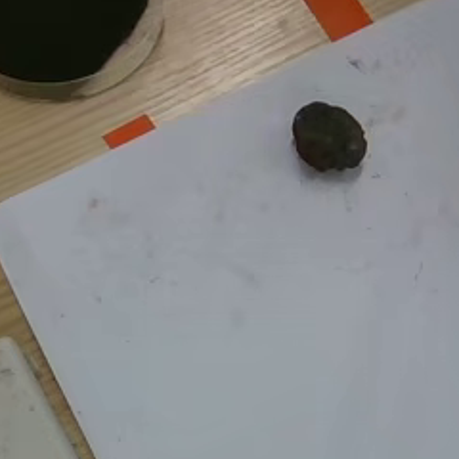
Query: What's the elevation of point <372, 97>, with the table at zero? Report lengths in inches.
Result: 0.0 inches
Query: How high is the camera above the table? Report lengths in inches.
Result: 10.4 inches
